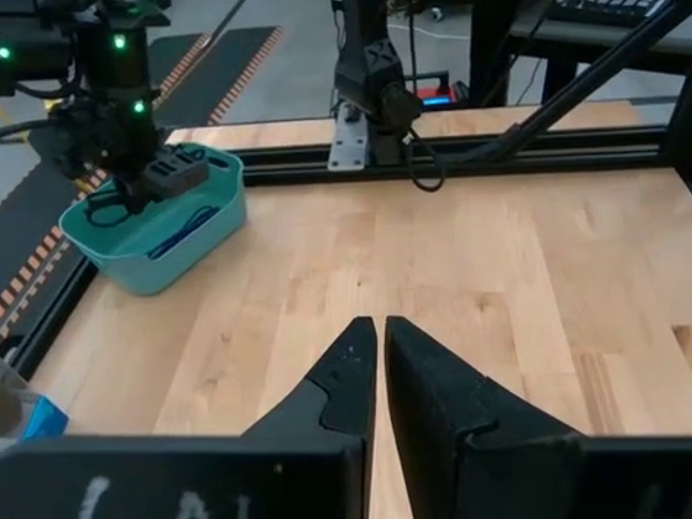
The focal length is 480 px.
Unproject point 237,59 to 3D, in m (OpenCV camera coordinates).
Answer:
(-0.742, -1.373, 3.232)

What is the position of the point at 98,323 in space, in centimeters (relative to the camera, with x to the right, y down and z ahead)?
(-27.7, 7.2, 52.4)

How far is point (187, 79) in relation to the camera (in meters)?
3.096

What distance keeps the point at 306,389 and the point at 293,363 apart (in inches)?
15.67

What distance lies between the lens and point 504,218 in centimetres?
56.7

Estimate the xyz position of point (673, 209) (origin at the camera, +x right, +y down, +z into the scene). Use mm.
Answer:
(375, -57, 544)

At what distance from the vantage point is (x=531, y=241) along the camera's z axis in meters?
0.534

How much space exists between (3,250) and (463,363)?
2.472m

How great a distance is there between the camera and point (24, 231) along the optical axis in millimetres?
2110

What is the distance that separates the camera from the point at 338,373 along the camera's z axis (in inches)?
2.99

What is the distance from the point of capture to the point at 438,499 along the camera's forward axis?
0.235 feet

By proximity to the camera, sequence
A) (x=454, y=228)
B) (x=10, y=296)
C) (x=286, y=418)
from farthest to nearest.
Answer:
1. (x=10, y=296)
2. (x=454, y=228)
3. (x=286, y=418)

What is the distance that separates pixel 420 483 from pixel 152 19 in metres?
0.440

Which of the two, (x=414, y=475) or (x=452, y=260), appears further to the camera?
(x=452, y=260)

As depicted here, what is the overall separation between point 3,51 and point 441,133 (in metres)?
0.540

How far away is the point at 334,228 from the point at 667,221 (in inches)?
14.92

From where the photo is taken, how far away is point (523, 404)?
0.067 metres

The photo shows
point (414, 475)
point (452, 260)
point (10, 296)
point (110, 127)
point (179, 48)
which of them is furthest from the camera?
point (179, 48)

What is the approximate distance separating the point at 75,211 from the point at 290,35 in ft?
10.741

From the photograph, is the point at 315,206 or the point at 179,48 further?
the point at 179,48

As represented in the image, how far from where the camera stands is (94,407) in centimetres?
44.6

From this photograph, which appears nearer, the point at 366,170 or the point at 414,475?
the point at 414,475

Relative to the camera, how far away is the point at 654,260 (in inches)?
19.45
